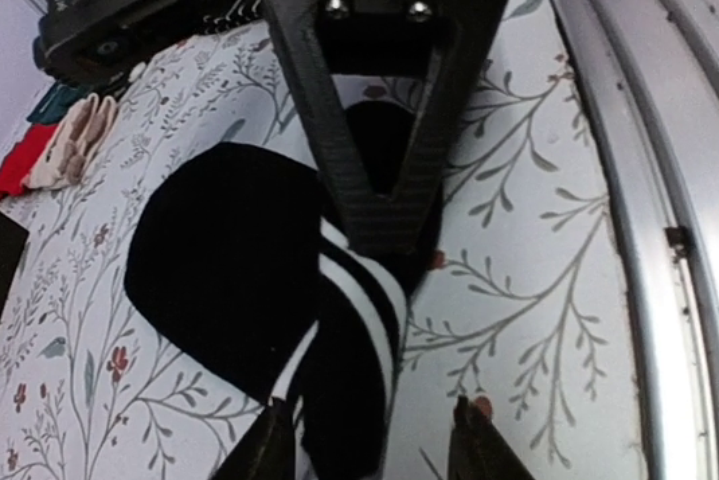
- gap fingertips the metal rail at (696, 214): 10cm
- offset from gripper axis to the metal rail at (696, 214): right by 9cm, then up by 4cm
